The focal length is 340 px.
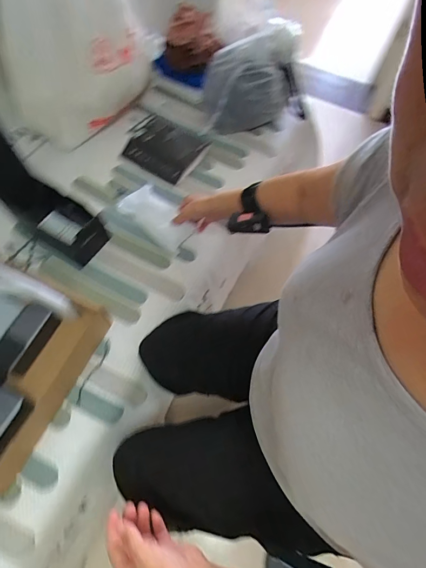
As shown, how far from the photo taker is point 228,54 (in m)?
0.869

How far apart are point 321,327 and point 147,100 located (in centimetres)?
88.1

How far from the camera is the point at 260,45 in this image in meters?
0.848

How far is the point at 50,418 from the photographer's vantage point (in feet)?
1.950

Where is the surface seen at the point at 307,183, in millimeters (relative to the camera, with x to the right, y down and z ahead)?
(135, -143, 480)

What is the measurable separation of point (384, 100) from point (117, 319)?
163.8cm

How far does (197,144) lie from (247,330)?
53.9 cm

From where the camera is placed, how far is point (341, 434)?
0.848 feet

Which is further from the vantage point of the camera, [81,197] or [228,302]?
[228,302]

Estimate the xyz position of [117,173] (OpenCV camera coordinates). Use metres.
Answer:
(-0.240, -0.275, 0.843)

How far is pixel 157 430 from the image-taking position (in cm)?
60.3

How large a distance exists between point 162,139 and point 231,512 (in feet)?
2.715

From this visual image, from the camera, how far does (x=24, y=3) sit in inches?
20.21

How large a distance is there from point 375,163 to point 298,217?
203 mm

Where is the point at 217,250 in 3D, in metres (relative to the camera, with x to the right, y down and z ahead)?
(0.011, -0.076, 0.773)

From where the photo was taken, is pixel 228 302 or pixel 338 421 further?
pixel 228 302

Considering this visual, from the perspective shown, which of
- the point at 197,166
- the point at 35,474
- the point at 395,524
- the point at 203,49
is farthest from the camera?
the point at 203,49

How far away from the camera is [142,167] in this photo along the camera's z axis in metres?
0.854

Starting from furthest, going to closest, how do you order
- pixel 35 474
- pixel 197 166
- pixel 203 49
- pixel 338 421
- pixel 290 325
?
pixel 203 49 → pixel 197 166 → pixel 35 474 → pixel 290 325 → pixel 338 421

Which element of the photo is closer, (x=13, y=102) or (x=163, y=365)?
(x=163, y=365)

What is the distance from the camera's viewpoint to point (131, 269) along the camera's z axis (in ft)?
2.407

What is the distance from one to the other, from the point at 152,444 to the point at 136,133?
75.7cm

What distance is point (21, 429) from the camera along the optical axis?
0.567 m
